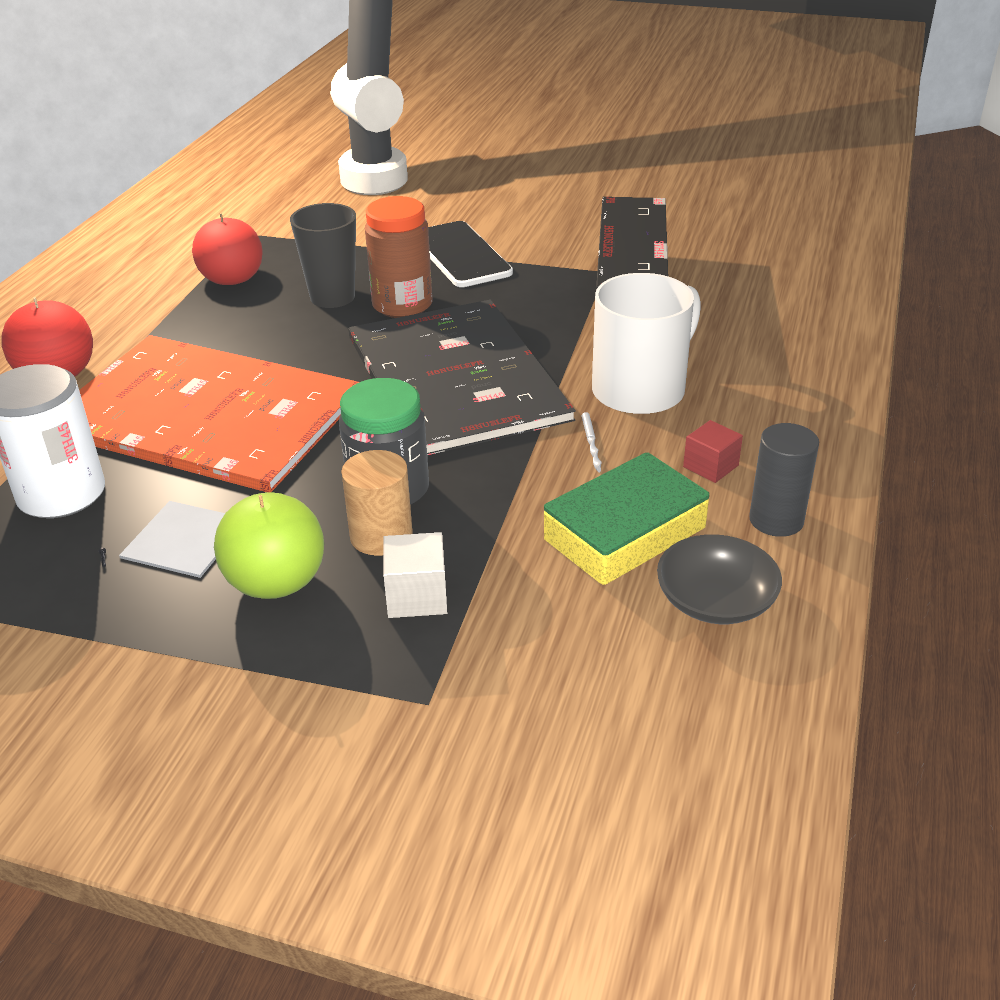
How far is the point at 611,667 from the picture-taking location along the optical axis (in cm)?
82.4

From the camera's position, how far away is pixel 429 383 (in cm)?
110.0

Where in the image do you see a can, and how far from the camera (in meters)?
[47, 442], 0.919 meters

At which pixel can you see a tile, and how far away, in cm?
[177,540], 93.7 cm

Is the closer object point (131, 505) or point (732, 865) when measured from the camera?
point (732, 865)

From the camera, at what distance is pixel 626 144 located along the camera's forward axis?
159.0 cm

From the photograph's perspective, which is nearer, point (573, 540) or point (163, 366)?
point (573, 540)

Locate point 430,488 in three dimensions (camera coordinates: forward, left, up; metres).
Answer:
(0.991, 0.060, 0.010)

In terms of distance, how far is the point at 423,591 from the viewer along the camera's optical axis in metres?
0.85

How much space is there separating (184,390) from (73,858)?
0.51 m

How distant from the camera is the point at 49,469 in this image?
93.4cm

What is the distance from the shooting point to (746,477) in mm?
996

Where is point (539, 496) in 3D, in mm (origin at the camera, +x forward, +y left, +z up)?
(980, -34, 3)

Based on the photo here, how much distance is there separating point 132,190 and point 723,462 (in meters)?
0.92

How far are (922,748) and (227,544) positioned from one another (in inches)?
56.17

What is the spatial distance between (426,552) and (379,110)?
2.505 feet

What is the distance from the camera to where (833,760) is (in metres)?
0.76

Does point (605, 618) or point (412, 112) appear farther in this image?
point (412, 112)

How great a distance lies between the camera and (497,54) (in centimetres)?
190.4
